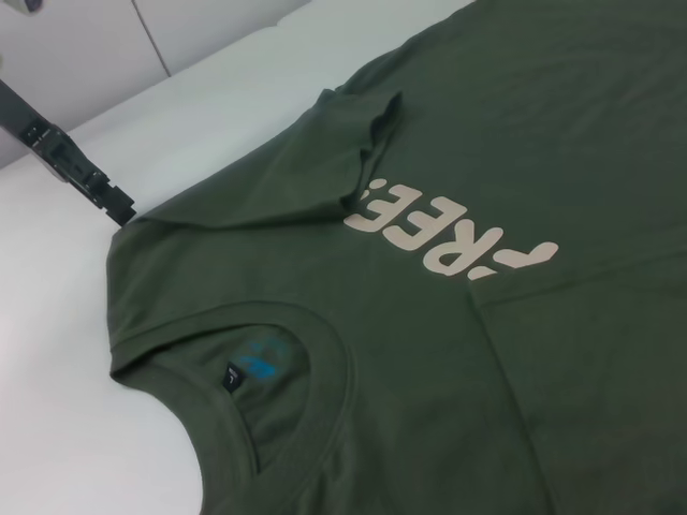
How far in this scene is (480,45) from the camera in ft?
2.050

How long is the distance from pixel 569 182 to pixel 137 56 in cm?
65.6

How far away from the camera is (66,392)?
1.356 ft

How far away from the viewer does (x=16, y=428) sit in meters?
0.400

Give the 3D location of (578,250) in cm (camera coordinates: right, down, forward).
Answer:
(12.6, -0.5, 36.1)

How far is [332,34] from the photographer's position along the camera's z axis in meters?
0.804

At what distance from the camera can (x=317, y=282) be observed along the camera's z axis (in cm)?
41.3

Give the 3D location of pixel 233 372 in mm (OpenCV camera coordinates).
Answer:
(-65, 64, 366)

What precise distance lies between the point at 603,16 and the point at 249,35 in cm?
49.8

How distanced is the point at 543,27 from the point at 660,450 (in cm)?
46.4

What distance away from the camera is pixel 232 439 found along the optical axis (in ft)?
1.086

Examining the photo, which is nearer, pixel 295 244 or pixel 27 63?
pixel 295 244

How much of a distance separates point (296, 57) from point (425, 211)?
0.416 meters

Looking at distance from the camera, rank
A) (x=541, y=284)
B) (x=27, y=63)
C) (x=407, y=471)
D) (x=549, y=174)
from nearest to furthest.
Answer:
(x=407, y=471)
(x=541, y=284)
(x=549, y=174)
(x=27, y=63)

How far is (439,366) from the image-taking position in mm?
327

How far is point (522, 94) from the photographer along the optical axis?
0.522 meters

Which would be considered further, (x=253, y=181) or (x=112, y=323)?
(x=253, y=181)

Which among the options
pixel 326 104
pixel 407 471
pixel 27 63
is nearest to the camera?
pixel 407 471

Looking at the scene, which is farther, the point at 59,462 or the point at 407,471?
the point at 59,462

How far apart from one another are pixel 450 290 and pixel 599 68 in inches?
10.37

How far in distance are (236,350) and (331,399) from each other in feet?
0.262

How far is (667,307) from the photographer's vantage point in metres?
0.311

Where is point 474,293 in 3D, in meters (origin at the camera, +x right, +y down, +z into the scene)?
(0.069, 0.019, 0.361)
